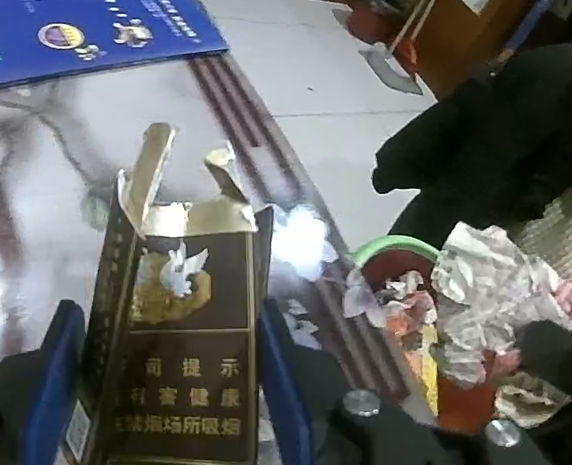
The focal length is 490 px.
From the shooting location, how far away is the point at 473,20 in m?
2.080

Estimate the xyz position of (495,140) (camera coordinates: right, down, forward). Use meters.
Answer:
(0.310, -0.123, 0.656)

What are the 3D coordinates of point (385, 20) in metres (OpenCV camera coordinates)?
(0.544, -1.033, 2.260)

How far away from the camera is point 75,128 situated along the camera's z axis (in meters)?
0.330

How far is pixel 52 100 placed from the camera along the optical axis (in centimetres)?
33.4

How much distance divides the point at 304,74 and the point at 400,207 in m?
0.680

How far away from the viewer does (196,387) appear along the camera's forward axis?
107 millimetres

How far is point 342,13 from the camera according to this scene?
97.23 inches

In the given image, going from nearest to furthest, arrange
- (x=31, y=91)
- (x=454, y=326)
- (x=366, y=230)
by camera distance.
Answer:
(x=454, y=326), (x=31, y=91), (x=366, y=230)

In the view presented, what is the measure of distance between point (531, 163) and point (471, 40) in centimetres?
180.6

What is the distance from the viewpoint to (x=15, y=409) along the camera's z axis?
7.2 centimetres

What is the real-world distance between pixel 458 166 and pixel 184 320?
689 millimetres

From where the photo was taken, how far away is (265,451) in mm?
268

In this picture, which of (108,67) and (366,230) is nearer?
(108,67)

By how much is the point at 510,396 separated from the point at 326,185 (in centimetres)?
144.6

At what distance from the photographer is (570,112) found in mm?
565

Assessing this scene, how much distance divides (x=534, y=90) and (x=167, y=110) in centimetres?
51.1

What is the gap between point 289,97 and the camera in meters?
1.785

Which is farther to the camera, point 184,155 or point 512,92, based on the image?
point 512,92

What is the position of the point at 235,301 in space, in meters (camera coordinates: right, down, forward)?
(-0.012, 0.016, 0.115)

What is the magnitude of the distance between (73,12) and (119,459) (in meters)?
0.417

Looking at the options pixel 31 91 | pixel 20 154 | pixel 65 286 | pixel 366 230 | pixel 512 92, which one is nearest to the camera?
pixel 65 286

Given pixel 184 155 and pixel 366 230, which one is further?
pixel 366 230
